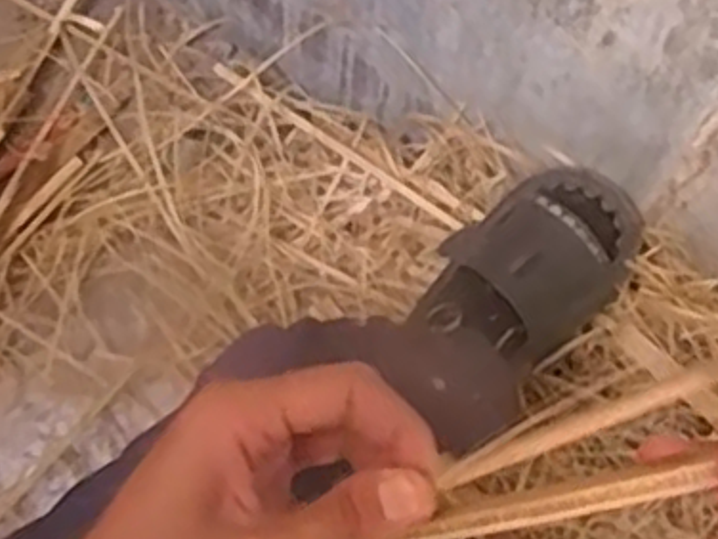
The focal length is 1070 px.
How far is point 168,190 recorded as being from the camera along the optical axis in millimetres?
1092

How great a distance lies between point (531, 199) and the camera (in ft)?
3.090

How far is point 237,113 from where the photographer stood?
3.618 feet

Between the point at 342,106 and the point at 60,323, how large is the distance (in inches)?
14.22

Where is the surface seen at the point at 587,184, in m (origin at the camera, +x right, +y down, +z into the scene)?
(0.199, -0.075, 0.924)

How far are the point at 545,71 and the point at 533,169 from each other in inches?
4.54

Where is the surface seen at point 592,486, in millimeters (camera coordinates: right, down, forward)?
(72, 66, 340)

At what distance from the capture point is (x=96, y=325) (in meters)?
1.065

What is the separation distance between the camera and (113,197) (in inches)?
42.69

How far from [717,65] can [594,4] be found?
101mm

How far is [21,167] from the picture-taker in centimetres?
110.6

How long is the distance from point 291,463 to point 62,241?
725mm

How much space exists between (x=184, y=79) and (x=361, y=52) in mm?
228

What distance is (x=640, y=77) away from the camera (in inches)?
31.97

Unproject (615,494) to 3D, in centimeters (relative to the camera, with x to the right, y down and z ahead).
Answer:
(7.9, 6.8, 33.8)

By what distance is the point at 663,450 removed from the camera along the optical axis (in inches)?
13.04

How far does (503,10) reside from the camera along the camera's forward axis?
85.1 centimetres
